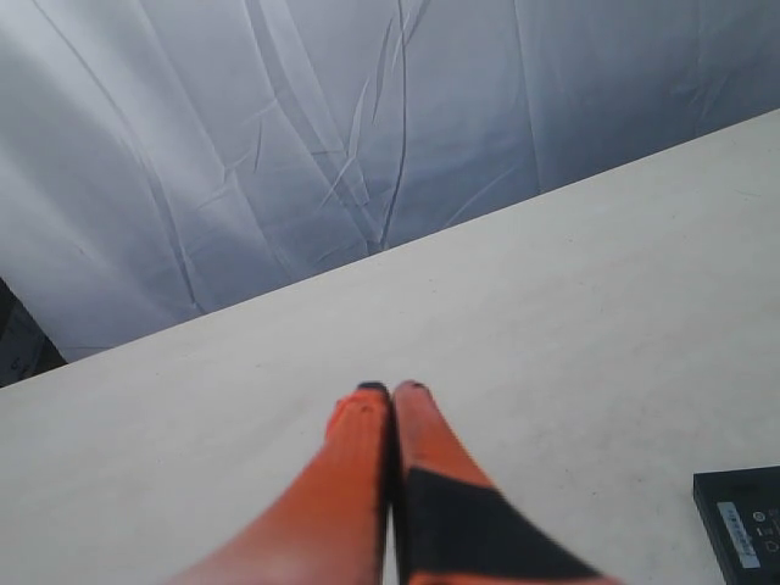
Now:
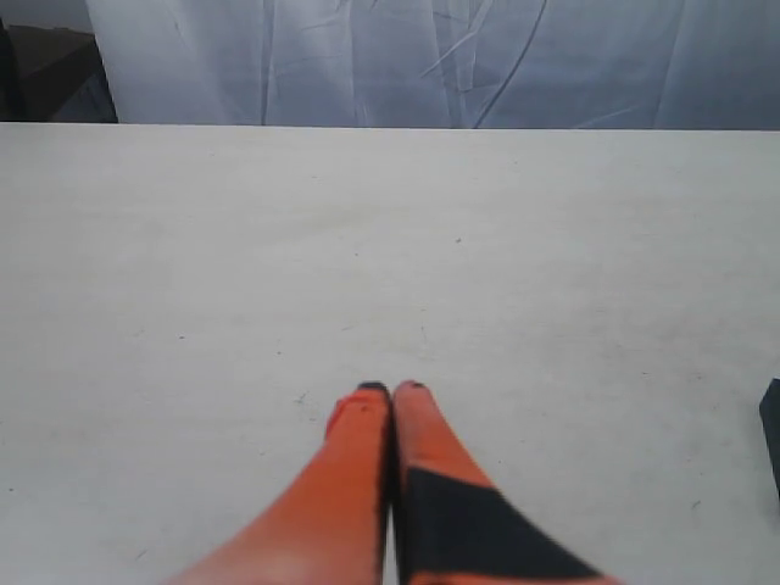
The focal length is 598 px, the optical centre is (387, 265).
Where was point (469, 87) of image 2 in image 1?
[367, 199]
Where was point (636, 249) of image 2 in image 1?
[555, 347]
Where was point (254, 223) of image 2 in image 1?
[218, 444]
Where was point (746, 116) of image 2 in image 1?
[613, 139]
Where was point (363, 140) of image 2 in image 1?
[290, 302]
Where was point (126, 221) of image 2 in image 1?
[101, 487]
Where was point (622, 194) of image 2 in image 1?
[528, 285]
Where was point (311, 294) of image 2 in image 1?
hidden
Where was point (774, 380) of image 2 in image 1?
[696, 476]
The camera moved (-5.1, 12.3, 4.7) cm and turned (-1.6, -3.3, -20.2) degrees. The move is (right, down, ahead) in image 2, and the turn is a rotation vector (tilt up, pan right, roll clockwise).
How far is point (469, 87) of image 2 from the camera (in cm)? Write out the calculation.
Same point in image 1: (367, 199)
Lens distortion: small
Without the rotation = (367, 199) rotated by (1.6, 3.3, 20.2) degrees = (428, 185)
Shift in y = 185 - 87 = 98 px
Pixels from centre = 185 - 265 = -80 px
Depth = (focal length × move down - pixels from centre × move ahead) / shift = (598 × 12.3 - (-80) × 4.7) / 98 = (7355.4 - (-376)) / 98 = 7731.4 / 98 = 78.9 cm
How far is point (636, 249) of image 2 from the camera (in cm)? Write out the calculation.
Same point in image 1: (555, 347)
Lens distortion: small
Without the rotation = (555, 347) rotated by (1.6, 3.3, 20.2) degrees = (555, 391)
Shift in y = 391 - 249 = 142 px
Pixels from centre = 391 - 265 = 126 px
Depth = (focal length × move down - pixels from centre × move ahead) / shift = (598 × 12.3 - 126 × 4.7) / 142 = (7355.4 - 592.2) / 142 = 6763.2 / 142 = 47.6 cm
